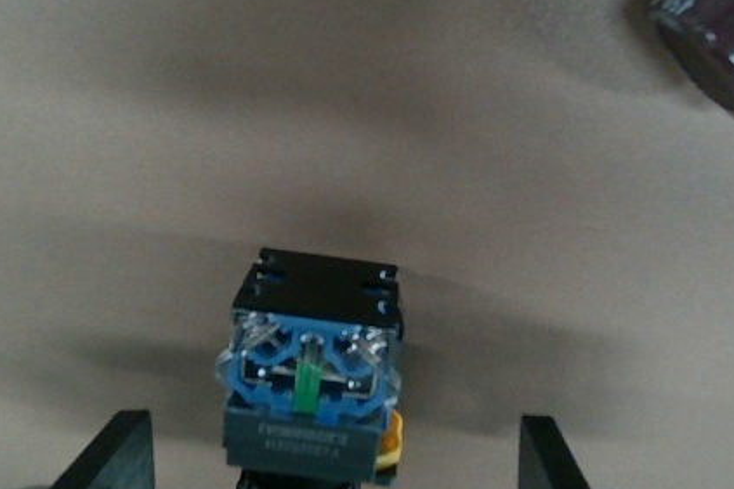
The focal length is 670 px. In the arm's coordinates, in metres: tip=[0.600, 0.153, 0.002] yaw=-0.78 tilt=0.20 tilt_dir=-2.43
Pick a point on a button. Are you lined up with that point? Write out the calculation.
Button: at (308, 453)
Spot straight below the gripper: (341, 434)
Gap right in the image ≈ -0.006 m
Gap up in the image ≈ 0.013 m (as if seen from straight overhead; perspective puts the point's pixel below the landing spot)
Image right, in the arm's axes = (cos(yaw), sin(yaw)) = (cos(-0.78), sin(-0.78)) = (0.711, -0.703)
Image up, in the arm's axes = (-sin(yaw), cos(yaw)) = (0.703, 0.711)
Move = gap right * image right + gap up * image up = -0.006 * (0.711, -0.703) + 0.013 * (0.703, 0.711) = (0.005, 0.013) m
Target = tip + move = (0.600, 0.153) + (0.005, 0.013) = (0.605, 0.166) m
Length of the move = sqrt(0.005^2 + 0.013^2) = 0.014 m
Lined up (within 0.02 m)? 0.014 < 0.02, so yes
